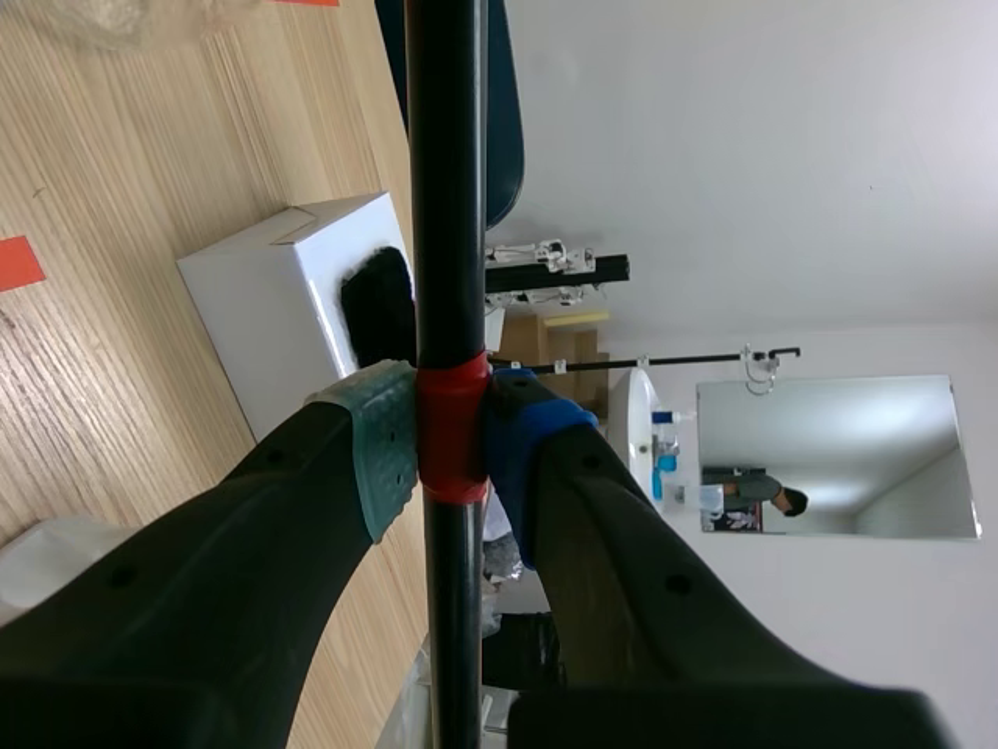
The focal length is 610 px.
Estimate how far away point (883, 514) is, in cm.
242.2
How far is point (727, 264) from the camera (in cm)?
217.4
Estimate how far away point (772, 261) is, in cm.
213.6
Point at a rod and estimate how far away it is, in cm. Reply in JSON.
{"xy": [445, 31], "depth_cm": 9.2}
